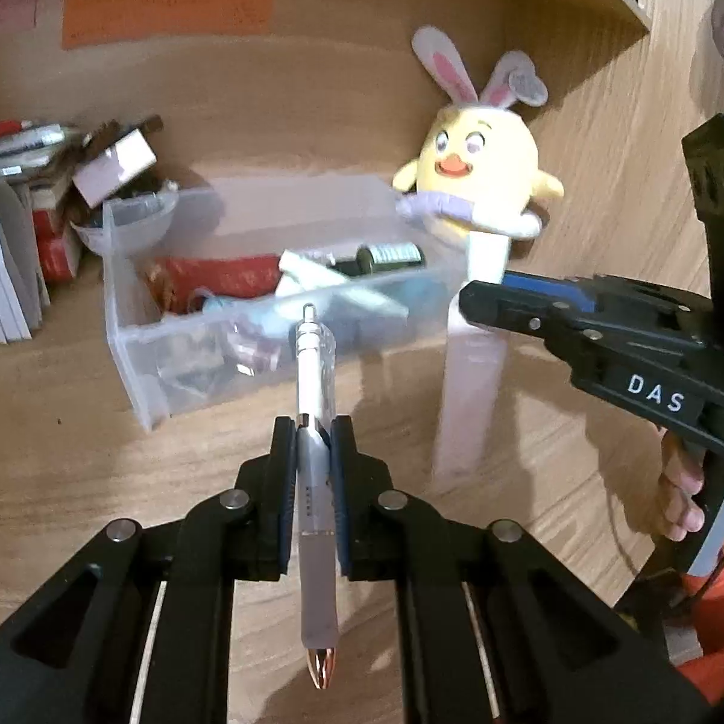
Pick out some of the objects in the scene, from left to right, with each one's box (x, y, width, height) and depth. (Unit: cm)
clear plastic bin: [104, 174, 361, 255]; 17.8 cm
red pouch: [144, 254, 137, 60]; 25.5 cm
dark green bottle: [356, 242, 69, 33]; 29.0 cm
yellow plush toy: [392, 27, 172, 212]; 33.5 cm

